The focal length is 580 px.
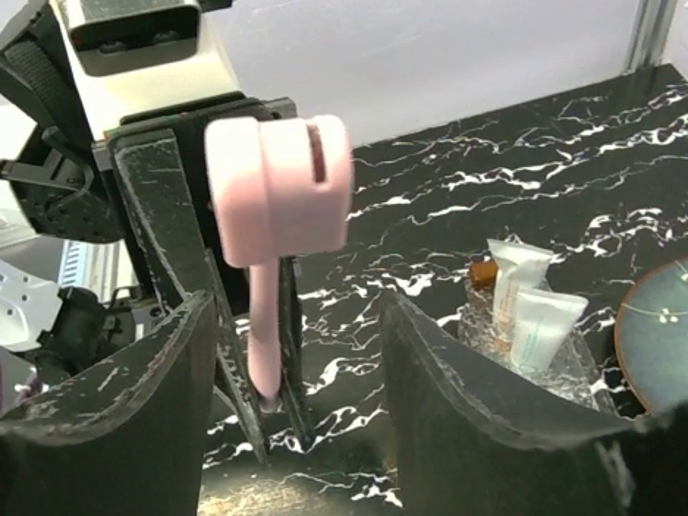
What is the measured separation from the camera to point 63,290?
0.552 m

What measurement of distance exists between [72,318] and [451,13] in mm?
565

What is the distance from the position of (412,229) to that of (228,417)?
0.306 metres

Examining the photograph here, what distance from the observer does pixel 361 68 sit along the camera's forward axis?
75.2cm

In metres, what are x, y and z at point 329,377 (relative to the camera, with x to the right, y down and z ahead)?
(-0.016, 0.127, 0.620)

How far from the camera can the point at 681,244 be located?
0.634 metres

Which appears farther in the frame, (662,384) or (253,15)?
(253,15)

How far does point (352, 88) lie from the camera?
77.6cm

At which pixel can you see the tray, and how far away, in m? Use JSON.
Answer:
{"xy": [575, 383], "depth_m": 0.502}

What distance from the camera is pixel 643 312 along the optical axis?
0.581 meters

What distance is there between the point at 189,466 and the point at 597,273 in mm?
604

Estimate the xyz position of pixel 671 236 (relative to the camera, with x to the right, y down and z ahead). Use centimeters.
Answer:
(35.4, -2.4, 64.1)

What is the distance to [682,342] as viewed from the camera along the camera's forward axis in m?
0.567

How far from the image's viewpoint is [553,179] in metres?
0.711

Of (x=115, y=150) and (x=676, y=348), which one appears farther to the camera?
(x=676, y=348)

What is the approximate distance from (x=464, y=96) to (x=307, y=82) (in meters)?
0.221

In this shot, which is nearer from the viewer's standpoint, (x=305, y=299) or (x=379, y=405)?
(x=379, y=405)

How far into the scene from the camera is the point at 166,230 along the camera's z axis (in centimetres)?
20.4
